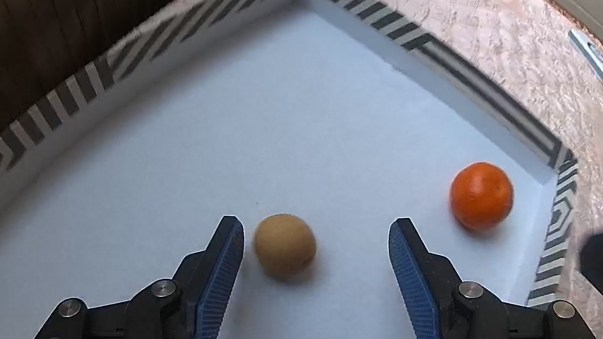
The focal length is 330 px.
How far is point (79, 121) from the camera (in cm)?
13.1
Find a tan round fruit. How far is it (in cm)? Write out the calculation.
Pixel: (285, 246)
Opposite edges: (256, 258), (314, 234)
Size in the image = sqrt((314 - 256)^2 + (258 - 234)^2) = 63 px
Physical size ≈ 2.4 cm
Depth = focal length * physical size / size in the image = 330 * 2.4 / 63 = 12.6 cm
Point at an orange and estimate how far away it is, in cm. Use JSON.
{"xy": [482, 195], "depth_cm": 14.4}
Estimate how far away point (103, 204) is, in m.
0.129
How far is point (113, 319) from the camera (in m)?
0.067
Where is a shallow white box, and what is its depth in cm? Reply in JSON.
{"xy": [265, 97], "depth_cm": 17.9}
